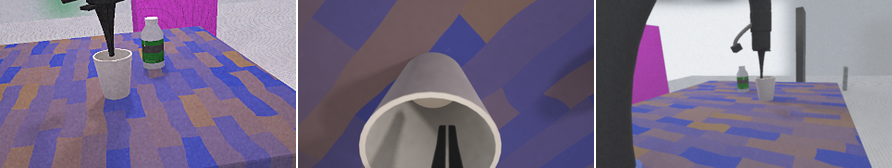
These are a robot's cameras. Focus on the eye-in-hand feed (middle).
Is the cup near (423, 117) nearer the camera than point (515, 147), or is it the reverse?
The cup near (423, 117)
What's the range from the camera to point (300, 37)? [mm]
Roughly 181 mm
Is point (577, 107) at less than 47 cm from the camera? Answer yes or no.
Yes
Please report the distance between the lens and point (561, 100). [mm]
Roughly 216 mm
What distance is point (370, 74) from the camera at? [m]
Roughly 0.197 m
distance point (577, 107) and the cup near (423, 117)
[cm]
Roughly 14.1 cm
